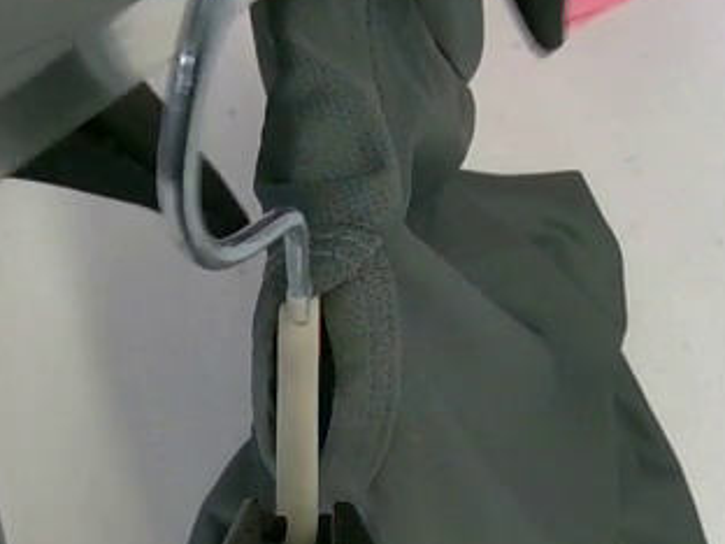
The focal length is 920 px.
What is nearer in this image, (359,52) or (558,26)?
(359,52)

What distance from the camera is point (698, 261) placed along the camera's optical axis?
0.447m

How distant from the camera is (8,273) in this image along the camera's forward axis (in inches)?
18.06

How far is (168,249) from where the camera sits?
1.508ft

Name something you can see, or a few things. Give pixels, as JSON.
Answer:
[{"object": "pale beige hanger", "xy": [291, 426]}]

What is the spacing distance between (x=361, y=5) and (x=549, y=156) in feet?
1.032

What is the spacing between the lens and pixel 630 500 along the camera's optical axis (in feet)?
1.262

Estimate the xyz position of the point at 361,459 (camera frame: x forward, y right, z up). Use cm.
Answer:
(14.7, 0.0, -3.0)

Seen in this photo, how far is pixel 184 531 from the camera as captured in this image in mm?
402

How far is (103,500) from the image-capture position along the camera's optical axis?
1.342 feet

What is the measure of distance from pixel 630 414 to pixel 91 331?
0.257 metres

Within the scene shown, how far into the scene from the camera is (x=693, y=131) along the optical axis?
47.6 centimetres

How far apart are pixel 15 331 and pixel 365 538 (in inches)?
14.47

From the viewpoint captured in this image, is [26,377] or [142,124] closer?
[142,124]

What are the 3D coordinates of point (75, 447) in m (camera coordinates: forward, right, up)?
(0.420, -0.136, -0.083)

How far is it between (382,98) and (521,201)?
0.287m

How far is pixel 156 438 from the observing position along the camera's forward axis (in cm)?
42.0

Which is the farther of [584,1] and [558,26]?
[584,1]
